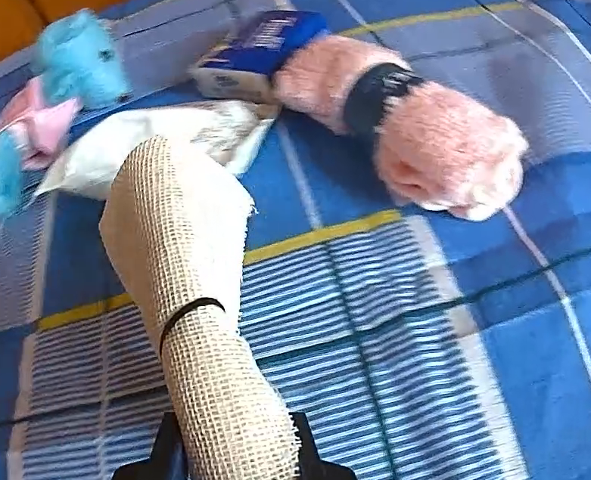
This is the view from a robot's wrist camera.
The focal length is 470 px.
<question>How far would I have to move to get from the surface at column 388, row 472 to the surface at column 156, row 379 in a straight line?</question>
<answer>8.8 cm.</answer>
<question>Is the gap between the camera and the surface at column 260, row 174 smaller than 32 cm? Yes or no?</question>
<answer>Yes.</answer>
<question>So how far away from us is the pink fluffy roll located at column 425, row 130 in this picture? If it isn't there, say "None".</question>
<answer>16.5 cm.</answer>
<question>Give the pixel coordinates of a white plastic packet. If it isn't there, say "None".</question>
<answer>column 114, row 147</answer>
